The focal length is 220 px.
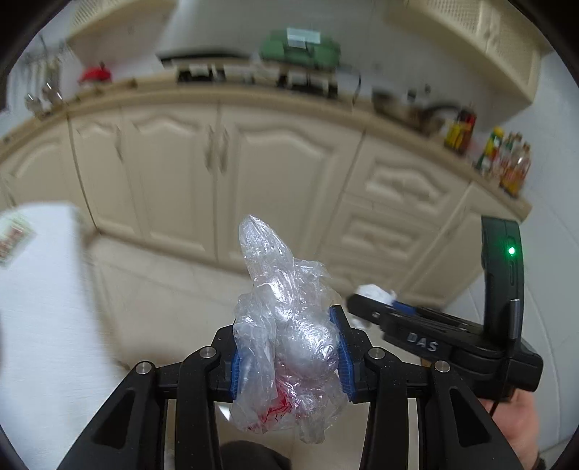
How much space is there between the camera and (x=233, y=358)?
0.075 metres

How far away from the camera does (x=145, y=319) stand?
756 mm

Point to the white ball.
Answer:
[373, 291]

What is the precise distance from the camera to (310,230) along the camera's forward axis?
0.761 m

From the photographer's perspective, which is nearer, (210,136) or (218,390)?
(218,390)

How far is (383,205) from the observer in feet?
2.093

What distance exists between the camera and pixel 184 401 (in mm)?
48

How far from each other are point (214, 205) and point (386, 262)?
0.658 meters

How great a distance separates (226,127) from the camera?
0.548 metres

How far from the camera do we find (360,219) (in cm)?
69.3

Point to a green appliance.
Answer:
(300, 47)

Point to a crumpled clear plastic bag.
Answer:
(286, 336)

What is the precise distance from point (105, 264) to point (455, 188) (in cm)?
149.3

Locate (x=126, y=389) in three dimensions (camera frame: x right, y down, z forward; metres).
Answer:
(-0.053, 0.047, 0.047)

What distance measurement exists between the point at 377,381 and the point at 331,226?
0.685 meters

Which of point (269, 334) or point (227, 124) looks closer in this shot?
point (269, 334)

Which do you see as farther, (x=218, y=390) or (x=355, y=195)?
(x=355, y=195)

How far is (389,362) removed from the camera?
0.225ft

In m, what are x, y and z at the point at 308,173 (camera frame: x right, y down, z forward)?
(0.052, -0.198, 0.615)

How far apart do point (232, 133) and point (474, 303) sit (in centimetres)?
117.8
